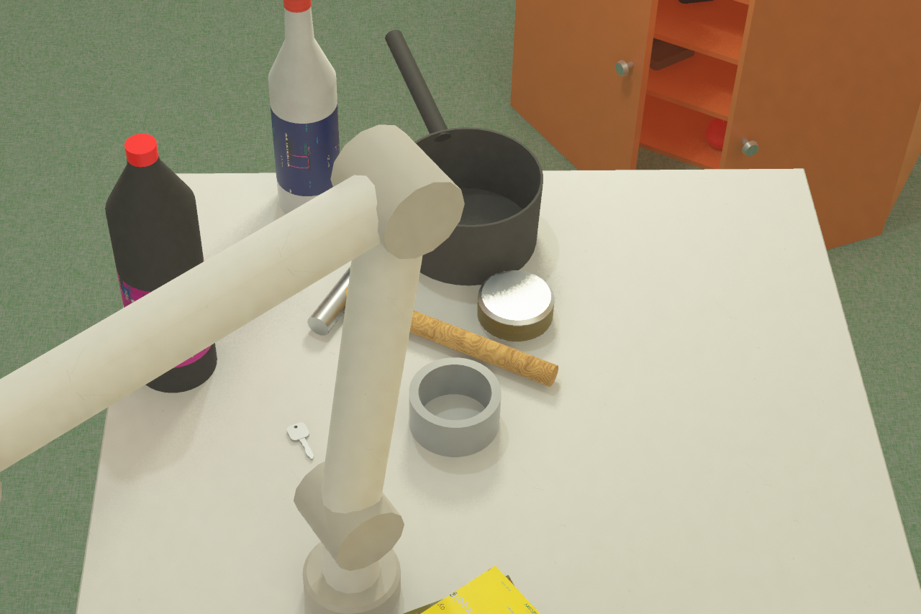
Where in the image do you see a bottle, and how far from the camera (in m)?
[302, 111], 1.763 m

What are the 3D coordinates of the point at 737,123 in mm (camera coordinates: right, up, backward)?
(451, 299, -2581)

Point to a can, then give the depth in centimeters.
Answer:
[515,305], 174.6 centimeters

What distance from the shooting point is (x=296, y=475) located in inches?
63.87

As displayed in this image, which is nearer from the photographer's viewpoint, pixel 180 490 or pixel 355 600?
pixel 355 600

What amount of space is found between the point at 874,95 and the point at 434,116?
1.084 meters

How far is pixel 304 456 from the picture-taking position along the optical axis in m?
1.639

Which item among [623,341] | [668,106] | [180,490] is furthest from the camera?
[668,106]

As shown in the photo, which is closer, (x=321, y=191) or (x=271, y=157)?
(x=321, y=191)

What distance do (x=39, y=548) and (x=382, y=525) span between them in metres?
1.185

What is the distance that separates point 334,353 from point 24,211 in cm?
140.3

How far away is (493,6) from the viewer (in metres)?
3.422

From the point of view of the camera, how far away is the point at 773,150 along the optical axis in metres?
2.663

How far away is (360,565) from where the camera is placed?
56.37 inches

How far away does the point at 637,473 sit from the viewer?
1.633 m

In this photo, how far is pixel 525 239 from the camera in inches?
71.00

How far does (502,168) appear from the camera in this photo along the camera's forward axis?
188.7 cm

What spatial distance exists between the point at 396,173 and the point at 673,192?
83.3cm

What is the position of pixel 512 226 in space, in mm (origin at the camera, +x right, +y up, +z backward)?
(58, 89, -1767)
